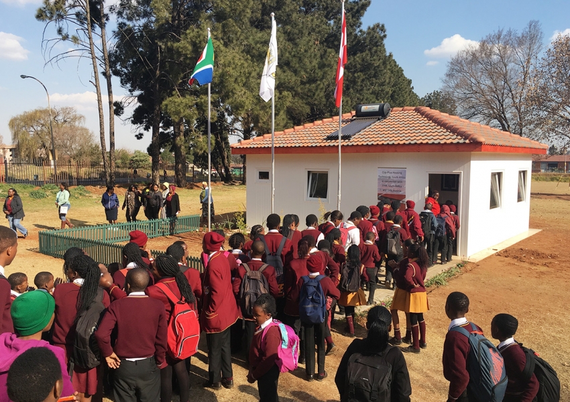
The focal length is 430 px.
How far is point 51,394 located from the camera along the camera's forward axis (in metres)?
2.14

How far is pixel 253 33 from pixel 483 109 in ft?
75.7

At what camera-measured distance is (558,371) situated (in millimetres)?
5531

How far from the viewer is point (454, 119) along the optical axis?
591 inches

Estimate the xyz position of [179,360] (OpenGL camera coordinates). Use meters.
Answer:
(-1.02, -1.53, -4.14)

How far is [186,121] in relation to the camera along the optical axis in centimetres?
2908

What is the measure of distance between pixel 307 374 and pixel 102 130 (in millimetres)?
28098

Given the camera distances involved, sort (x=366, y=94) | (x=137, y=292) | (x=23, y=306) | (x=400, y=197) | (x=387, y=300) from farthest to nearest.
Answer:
1. (x=366, y=94)
2. (x=400, y=197)
3. (x=387, y=300)
4. (x=137, y=292)
5. (x=23, y=306)

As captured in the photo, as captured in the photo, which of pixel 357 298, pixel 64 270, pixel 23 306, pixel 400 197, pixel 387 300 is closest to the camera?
pixel 23 306

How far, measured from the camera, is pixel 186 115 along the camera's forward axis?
89.7ft

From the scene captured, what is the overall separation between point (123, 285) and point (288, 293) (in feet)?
6.14

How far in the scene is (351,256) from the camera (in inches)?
247

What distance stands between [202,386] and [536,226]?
56.0ft

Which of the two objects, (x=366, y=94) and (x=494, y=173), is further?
(x=366, y=94)

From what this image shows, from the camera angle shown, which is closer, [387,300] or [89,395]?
[89,395]

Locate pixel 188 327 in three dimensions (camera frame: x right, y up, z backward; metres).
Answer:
(-0.89, -1.18, -4.00)

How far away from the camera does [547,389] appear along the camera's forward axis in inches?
124

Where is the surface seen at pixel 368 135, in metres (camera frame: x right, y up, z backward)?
(2.58, 2.02, -13.27)

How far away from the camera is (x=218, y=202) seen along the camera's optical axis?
87.8 feet

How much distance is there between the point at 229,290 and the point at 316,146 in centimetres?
913

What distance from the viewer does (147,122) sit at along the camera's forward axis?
36.6 meters

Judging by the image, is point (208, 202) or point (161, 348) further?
point (208, 202)

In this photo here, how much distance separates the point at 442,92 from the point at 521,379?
5574cm
